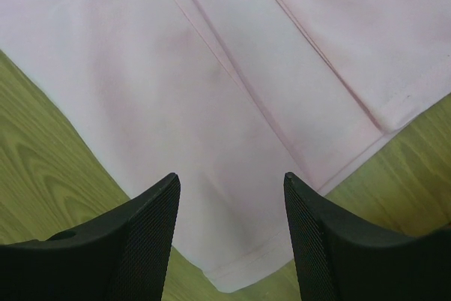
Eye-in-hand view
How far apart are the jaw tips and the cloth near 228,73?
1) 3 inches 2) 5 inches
1) 3 inches
